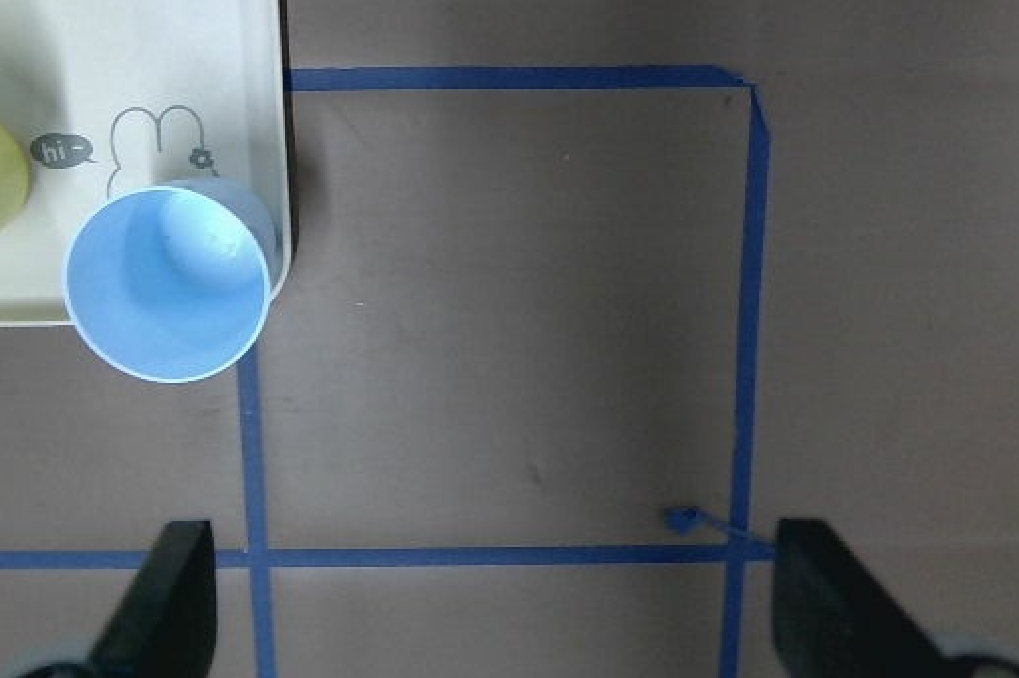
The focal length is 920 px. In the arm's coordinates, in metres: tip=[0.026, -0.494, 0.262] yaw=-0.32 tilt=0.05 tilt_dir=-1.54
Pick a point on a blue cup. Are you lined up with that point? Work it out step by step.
Blue cup: at (169, 292)
Going straight down, the gripper lands at: (452, 239)
Gap right in the picture ≈ -0.127 m
Gap up in the picture ≈ -0.017 m
Picture right, in the arm's axes = (cos(yaw), sin(yaw)) = (cos(-0.32), sin(-0.32)) = (0.949, -0.315)
Picture up, in the arm's axes = (-sin(yaw), cos(yaw)) = (0.315, 0.949)
Move = gap right * picture right + gap up * picture up = -0.127 * (0.949, -0.315) + (-0.017) * (0.315, 0.949) = (-0.126, 0.024) m
New position = tip + move = (0.026, -0.494) + (-0.126, 0.024) = (-0.100, -0.470) m
Length of the move = sqrt((-0.126)^2 + 0.024^2) = 0.128 m
Lined up (within 0.02 m)? 0.128 >= 0.02, so no
